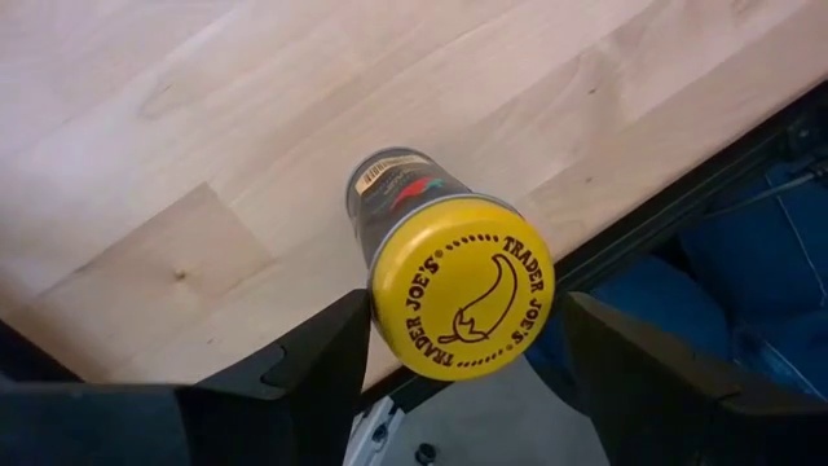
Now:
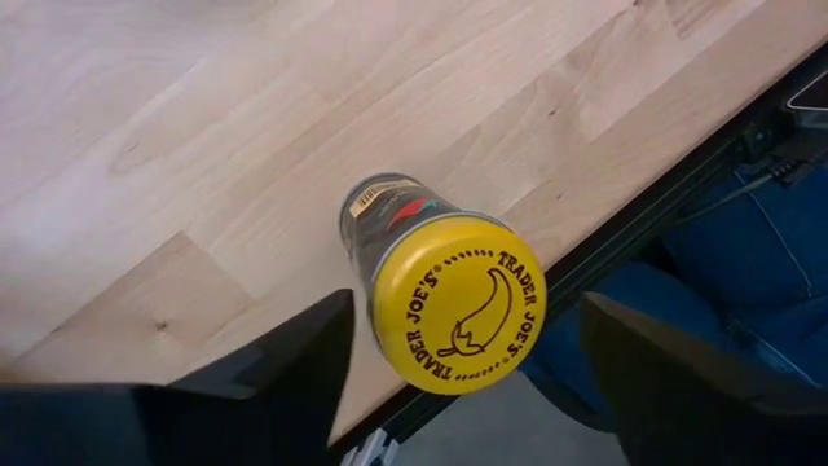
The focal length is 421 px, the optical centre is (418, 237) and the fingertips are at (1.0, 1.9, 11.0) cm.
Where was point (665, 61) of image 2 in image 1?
[719, 43]
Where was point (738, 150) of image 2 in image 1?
[779, 147]
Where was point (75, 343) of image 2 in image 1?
[98, 282]
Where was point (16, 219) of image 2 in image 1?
[43, 153]
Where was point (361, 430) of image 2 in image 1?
[370, 396]
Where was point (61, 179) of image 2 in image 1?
[91, 116]
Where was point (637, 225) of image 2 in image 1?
[665, 216]
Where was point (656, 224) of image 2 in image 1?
[685, 216]
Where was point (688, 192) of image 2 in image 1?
[722, 186]
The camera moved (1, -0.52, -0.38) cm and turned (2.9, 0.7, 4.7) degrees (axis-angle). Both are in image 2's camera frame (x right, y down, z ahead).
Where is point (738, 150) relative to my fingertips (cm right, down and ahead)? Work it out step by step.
Same point in image 1: (779, 147)
Lens distortion: small
Without the rotation = (779, 147) rotated by (-2.9, -0.7, -4.7) degrees = (759, 142)
Parallax in x = 759 − 738 = 21 px
Pixels from centre = 759 − 418 = 341 px
Depth = (focal length × move right − pixels from centre × move ahead) / parallax = (421 × 1 − 341 × (-0.38)) / 21 = (421 − (-129.58)) / 21 = 550.58 / 21 = 26.2 cm
Right of the camera ≈ 20.2 cm
Down from the camera ≈ -5.5 cm
From the fingertips = (right, down, depth) − fingertips = (20.2, -5.5, 26.2) − (1.0, 1.9, 11.0) = (19.2, -7.4, 15.2) cm
Would the fingertips close on that exact spot? no
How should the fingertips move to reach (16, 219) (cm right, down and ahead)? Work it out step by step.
Same point in image 1: (43, 153)
Lens distortion: small
Without the rotation = (43, 153) rotated by (-2.9, -0.7, -4.7) degrees = (32, 205)
Parallax in x = 32 − 16 = 16 px
Pixels from centre = 32 − 418 = -386 px
Depth = (focal length × move right − pixels from centre × move ahead) / parallax = (421 × 1 − (-386) × (-0.38)) / 16 = (421 − 146.68) / 16 = 274.32 / 16 = 17.1 cm
Right of the camera ≈ -16.6 cm
Down from the camera ≈ -0.8 cm
From the fingertips = (right, down, depth) − fingertips = (-16.6, -0.8, 17.1) − (1.0, 1.9, 11.0) = (-17.6, -2.7, 6.1) cm
Would the fingertips close on that exact spot? no
